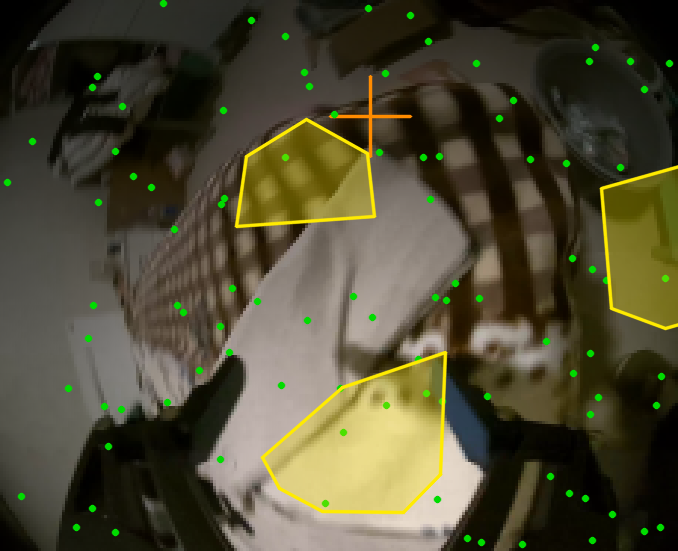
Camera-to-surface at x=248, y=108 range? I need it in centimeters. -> 96.1 cm
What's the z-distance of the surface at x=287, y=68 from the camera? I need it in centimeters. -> 77.1 cm
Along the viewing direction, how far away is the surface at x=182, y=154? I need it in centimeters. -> 126.4 cm
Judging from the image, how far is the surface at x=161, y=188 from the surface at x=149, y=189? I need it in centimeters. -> 8.1 cm
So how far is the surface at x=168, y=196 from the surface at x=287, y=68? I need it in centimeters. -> 102.7 cm
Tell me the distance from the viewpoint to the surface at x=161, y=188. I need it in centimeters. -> 123.7 cm
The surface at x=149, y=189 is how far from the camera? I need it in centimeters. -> 117.5 cm
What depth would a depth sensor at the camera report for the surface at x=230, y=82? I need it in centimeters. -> 110.3 cm
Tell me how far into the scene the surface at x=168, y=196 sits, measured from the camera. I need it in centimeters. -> 127.3 cm
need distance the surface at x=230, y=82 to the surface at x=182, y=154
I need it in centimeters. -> 53.8 cm
